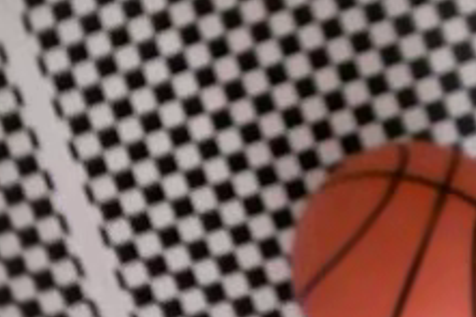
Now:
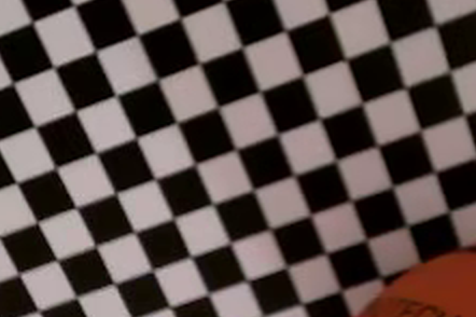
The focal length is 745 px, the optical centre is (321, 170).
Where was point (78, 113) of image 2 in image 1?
[187, 122]
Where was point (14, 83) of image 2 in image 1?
[157, 107]
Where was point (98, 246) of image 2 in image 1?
[188, 194]
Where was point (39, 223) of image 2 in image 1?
[160, 181]
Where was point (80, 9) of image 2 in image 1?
[194, 72]
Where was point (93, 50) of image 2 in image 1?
[197, 91]
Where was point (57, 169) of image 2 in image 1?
[172, 151]
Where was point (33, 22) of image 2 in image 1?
[170, 78]
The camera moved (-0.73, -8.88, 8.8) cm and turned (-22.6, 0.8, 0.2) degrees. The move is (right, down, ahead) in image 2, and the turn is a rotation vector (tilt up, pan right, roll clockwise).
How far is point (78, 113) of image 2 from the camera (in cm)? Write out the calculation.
Match in image 1: (187, 122)
Lens distortion: small
Without the rotation = (187, 122) rotated by (22.6, -0.8, -0.2) degrees = (160, -198)
Disparity in y = -198 − 113 = -311 px
Pixels from centre = -198 − 170 = -368 px
Depth = (focal length × move down − pixels from centre × move ahead) ÷ disparity = (745 × (-8.88) − (-368) × 8.8) ÷ (-311) = (-6615.6 − (-3238.4)) ÷ (-311) = -3377.2 ÷ (-311) = 10.9 cm
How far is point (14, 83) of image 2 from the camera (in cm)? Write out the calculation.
Match in image 1: (157, 107)
Lens distortion: small
Without the rotation = (157, 107) rotated by (22.6, -0.8, -0.2) degrees = (124, -217)
Disparity in y = -217 − 83 = -300 px
Pixels from centre = -217 − 170 = -387 px
Depth = (focal length × move down − pixels from centre × move ahead) ÷ disparity = (745 × (-8.88) − (-387) × 8.8) ÷ (-300) = (-6615.6 − (-3405.6)) ÷ (-300) = -3210 ÷ (-300) = 10.7 cm
